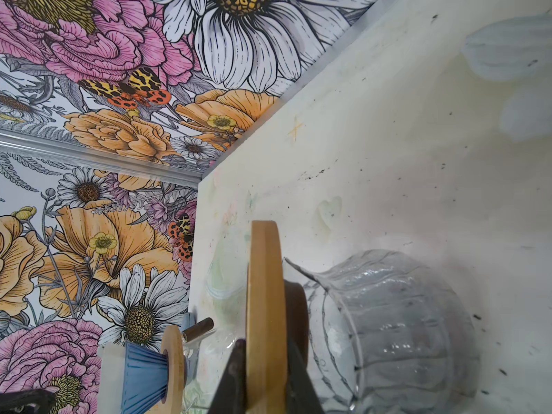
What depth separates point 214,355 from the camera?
480 millimetres

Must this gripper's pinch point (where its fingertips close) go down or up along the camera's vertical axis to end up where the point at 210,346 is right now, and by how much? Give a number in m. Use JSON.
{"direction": "down", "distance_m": 0.238}

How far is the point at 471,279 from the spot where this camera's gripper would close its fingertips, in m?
0.142

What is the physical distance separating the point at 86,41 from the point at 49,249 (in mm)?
538

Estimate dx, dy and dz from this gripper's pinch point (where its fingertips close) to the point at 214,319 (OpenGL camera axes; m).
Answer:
(-0.132, -0.180, -0.409)

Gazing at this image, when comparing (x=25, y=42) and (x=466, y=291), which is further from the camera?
(x=25, y=42)

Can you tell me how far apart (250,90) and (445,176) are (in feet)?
1.099

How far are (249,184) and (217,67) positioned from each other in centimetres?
18.3

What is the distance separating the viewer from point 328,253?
0.252 meters

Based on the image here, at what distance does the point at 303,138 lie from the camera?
1.042ft

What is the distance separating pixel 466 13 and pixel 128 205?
2.637ft

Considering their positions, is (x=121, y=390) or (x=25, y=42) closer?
(x=121, y=390)

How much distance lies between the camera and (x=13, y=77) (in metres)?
0.392

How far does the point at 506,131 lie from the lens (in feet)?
0.489

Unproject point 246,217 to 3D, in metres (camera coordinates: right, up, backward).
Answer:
(-0.056, -0.020, -0.433)

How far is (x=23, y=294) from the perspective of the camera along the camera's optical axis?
1.785 feet

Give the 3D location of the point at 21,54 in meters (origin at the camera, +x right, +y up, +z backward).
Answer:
(-0.387, 0.217, -0.345)

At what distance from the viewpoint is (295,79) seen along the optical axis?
0.383 m

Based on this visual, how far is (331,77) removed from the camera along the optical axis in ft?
0.940

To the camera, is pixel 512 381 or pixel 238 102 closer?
pixel 512 381

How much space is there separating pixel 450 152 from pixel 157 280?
0.785 m

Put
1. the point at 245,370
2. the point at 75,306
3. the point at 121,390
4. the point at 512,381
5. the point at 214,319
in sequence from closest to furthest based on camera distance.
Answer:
the point at 245,370
the point at 512,381
the point at 121,390
the point at 214,319
the point at 75,306

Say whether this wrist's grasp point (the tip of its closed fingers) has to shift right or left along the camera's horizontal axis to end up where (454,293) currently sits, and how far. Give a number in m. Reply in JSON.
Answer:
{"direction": "right", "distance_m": 0.123}

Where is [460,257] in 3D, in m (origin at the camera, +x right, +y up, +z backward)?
(0.120, -0.031, -0.157)

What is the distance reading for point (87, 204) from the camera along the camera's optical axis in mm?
645

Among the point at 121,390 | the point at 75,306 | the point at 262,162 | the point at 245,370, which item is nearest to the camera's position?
the point at 245,370

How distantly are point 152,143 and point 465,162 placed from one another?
649mm
